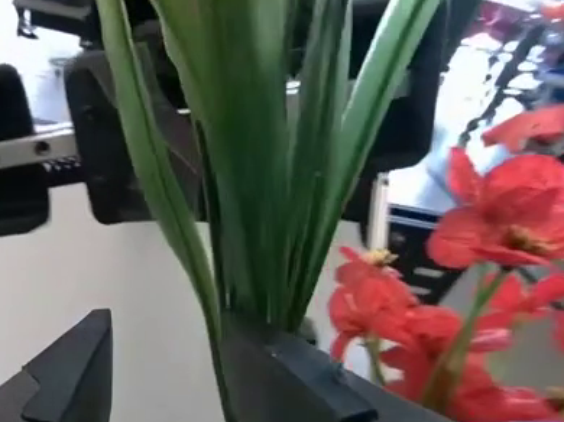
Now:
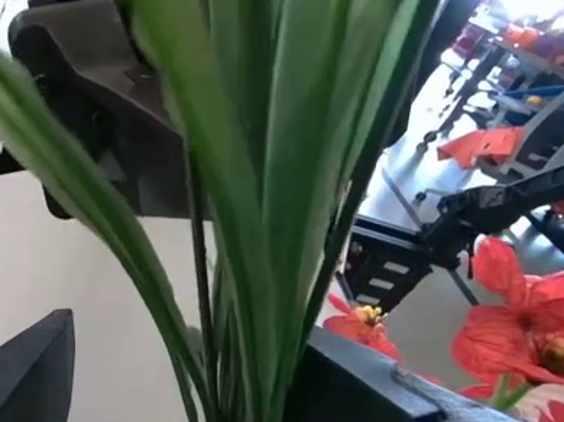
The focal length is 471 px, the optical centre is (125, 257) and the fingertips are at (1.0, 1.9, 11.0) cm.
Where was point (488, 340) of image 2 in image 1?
[459, 237]
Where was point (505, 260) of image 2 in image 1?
[466, 168]
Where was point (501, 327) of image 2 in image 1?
[469, 224]
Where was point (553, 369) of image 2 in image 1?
[516, 251]
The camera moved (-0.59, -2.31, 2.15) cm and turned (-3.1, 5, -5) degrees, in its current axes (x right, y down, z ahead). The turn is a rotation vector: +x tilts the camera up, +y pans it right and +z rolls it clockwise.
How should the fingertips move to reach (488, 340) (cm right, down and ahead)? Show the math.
Match in image 1: (459, 237)
Lens distortion: small
With the camera's turn undone = (459, 237) rotated by (3.1, -5, 5) degrees = (403, 239)
Shift in y = 239 - 340 = -101 px
Pixels from centre = 239 - 257 = -18 px
Depth = (focal length * move down - pixels from centre * move ahead) / shift = (471 * (-2.31) - (-18) * 2.15) / (-101) = (-1088.01 - (-38.7)) / (-101) = -1049.31 / (-101) = 10.4 cm
Right of the camera = (x - centre x) * depth / focal length = (488 - 125) * 10.4 / 471 = 8.0 cm
Down from the camera = (y - centre y) * depth / focal length = (340 - 257) * 10.4 / 471 = 1.8 cm
Offset = (right, down, depth) - fingertips = (8.0, 1.8, 10.4) - (1.0, 1.9, 11.0) = (7.0, -0.1, -0.6) cm
Between the fingers? no
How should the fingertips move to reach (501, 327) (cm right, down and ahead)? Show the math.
Match in image 1: (469, 224)
Lens distortion: small
With the camera's turn undone = (469, 224) rotated by (3.1, -5, 5) degrees = (413, 228)
Shift in y = 228 - 327 = -99 px
Pixels from centre = 228 - 257 = -29 px
Depth = (focal length * move down - pixels from centre * move ahead) / shift = (471 * (-2.31) - (-29) * 2.15) / (-99) = (-1088.01 - (-62.35)) / (-99) = -1025.66 / (-99) = 10.4 cm
Right of the camera = (x - centre x) * depth / focal length = (501 - 125) * 10.4 / 471 = 8.3 cm
Down from the camera = (y - centre y) * depth / focal length = (327 - 257) * 10.4 / 471 = 1.5 cm
Offset = (right, down, depth) - fingertips = (8.3, 1.5, 10.4) - (1.0, 1.9, 11.0) = (7.3, -0.4, -0.6) cm
Between the fingers? no
